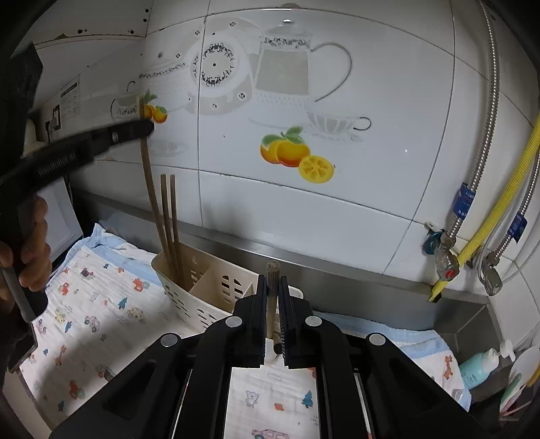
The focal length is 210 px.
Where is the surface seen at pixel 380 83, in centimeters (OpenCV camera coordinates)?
(12.7, -16.8, 16.9)

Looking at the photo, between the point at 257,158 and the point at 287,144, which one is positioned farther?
the point at 257,158

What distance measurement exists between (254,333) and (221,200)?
27.6cm

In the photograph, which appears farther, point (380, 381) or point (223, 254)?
point (223, 254)

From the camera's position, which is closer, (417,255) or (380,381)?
(380,381)

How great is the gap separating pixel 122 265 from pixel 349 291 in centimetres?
48.9

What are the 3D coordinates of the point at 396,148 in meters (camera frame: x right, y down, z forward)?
(0.155, -0.100, 0.206)

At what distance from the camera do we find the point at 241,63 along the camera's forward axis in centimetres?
19.9

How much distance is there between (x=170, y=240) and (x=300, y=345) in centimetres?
25.1

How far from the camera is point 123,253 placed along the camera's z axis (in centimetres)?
41.9

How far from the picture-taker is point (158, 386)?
0.041 metres

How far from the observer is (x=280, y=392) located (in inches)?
9.56

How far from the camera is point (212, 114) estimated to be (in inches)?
9.76

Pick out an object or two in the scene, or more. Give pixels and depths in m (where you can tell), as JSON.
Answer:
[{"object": "cream slotted utensil holder", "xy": [206, 287], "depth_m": 0.282}, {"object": "patterned cloth", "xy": [94, 317]}, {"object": "steel ledge", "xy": [338, 270], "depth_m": 0.315}, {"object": "blue bottle", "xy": [479, 366]}, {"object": "white appliance", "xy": [60, 216]}]

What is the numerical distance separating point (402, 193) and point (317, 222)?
131mm

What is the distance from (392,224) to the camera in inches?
10.32

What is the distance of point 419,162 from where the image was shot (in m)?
0.203

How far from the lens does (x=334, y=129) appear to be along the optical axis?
0.219 meters
